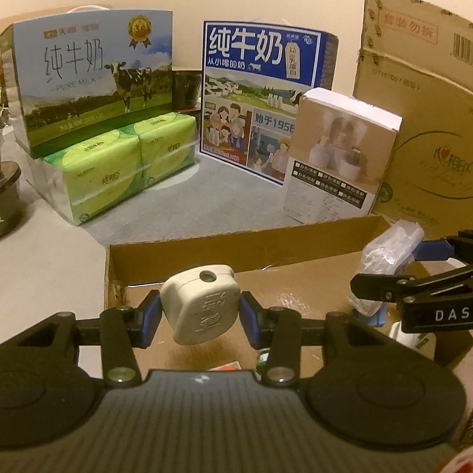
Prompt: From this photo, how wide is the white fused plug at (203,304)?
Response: around 4.2 cm

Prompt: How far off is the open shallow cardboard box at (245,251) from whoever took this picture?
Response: around 28.0 cm

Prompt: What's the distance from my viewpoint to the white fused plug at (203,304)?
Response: around 13.2 cm

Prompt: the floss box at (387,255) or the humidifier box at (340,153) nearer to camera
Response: the floss box

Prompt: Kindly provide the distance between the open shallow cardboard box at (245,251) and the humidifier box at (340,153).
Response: around 16.8 cm

